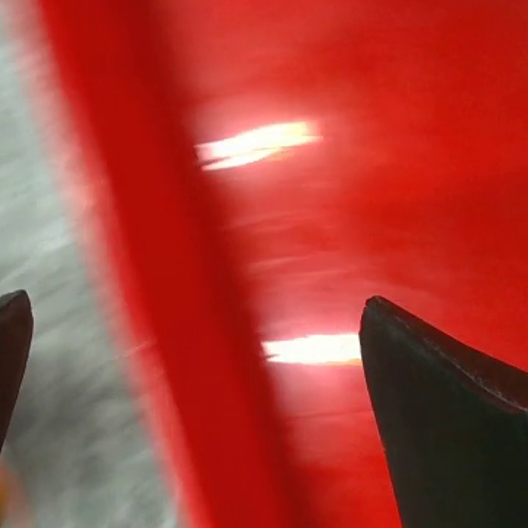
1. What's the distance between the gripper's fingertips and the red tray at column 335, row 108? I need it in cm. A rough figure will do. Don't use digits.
eighteen centimetres
